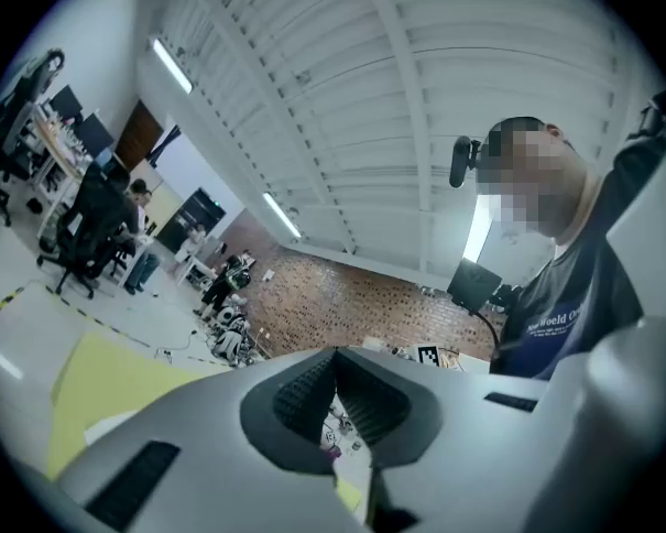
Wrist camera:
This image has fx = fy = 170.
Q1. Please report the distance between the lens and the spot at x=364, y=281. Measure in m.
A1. 3.03 metres

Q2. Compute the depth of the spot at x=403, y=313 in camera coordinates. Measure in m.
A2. 2.43 metres

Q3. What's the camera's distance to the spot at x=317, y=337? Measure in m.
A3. 2.76 metres

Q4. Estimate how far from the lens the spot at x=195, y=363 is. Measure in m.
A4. 1.39 metres

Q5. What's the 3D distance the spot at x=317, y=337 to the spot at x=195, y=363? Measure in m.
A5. 1.87 metres

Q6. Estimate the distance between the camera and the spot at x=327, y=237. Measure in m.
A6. 3.86 metres

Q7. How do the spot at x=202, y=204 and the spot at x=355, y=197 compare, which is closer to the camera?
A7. The spot at x=355, y=197

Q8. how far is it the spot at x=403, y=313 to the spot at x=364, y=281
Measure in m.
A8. 0.90 metres

